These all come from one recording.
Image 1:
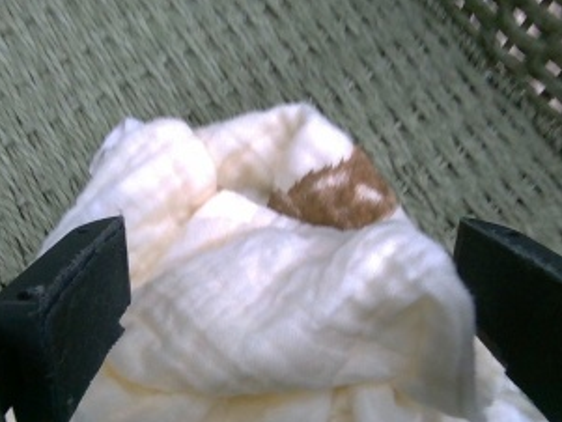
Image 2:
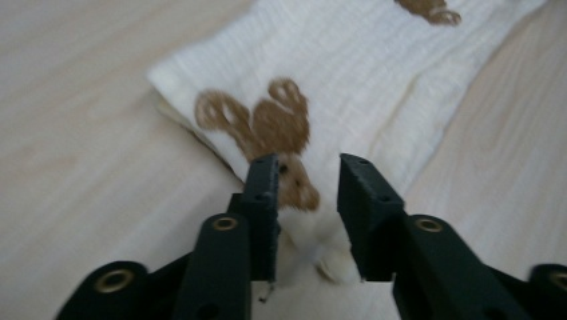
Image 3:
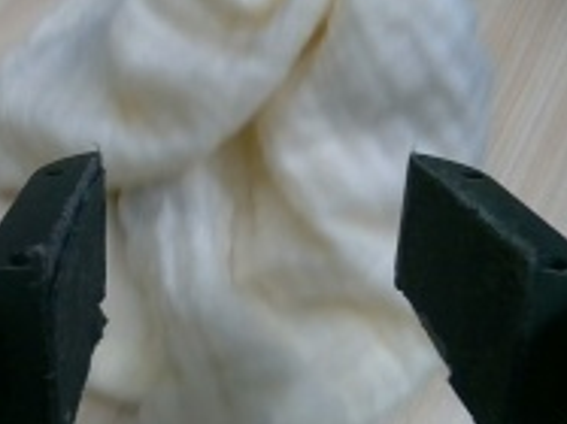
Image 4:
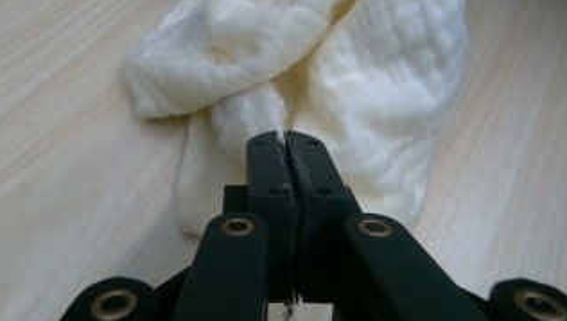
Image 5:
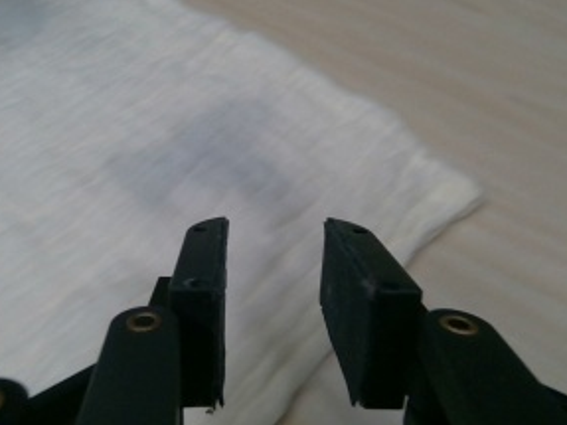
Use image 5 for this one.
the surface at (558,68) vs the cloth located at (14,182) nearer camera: The cloth located at (14,182)
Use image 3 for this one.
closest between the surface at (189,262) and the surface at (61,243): The surface at (61,243)
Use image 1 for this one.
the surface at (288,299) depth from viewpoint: 9 cm
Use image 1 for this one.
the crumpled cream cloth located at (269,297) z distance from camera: 9 cm
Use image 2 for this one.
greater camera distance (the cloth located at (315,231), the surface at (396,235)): The cloth located at (315,231)
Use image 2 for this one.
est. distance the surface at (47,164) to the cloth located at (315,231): 14 cm
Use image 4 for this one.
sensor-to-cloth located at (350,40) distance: 11 cm
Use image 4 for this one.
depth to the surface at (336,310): 8 cm
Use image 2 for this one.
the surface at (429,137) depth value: 17 cm
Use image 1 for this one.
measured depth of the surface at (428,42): 17 cm
